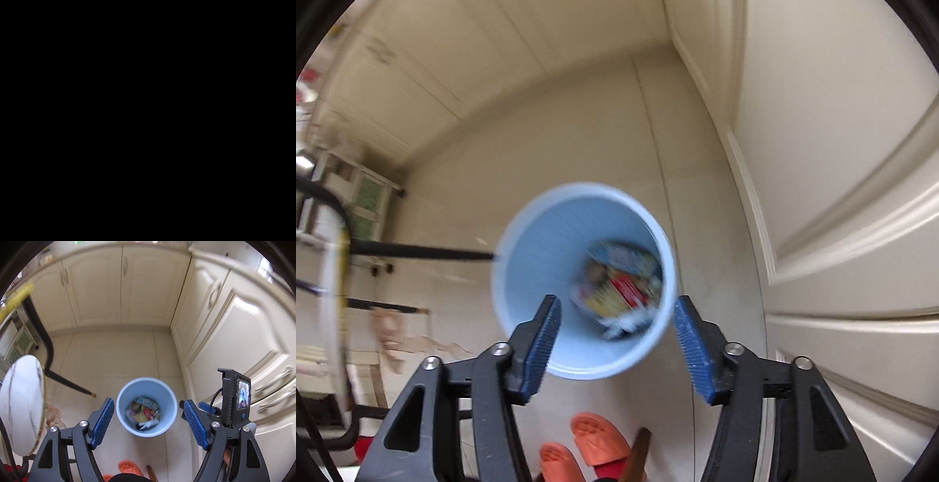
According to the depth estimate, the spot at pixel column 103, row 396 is 69.8 centimetres from the camera.
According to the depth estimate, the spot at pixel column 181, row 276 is 61.8 centimetres from the camera.
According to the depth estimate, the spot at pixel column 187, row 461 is 55.2 centimetres from the camera.
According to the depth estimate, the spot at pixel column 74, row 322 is 88.9 centimetres from the camera.
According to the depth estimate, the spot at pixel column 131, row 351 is 89.6 centimetres from the camera.
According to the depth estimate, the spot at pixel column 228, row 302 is 32.3 centimetres from the camera.
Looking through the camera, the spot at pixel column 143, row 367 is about 83.9 centimetres away.
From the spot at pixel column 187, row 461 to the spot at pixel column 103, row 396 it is 67.9 centimetres.
